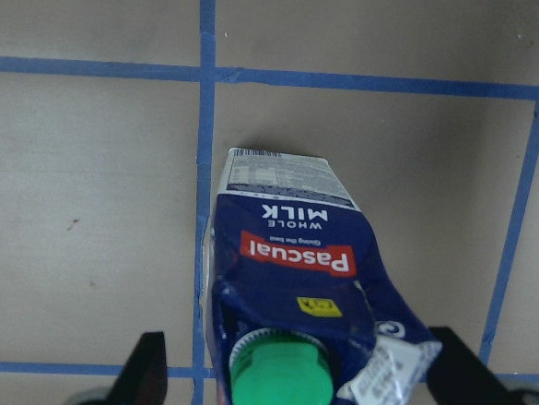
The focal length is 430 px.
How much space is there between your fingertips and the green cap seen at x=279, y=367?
approx 3.6 centimeters

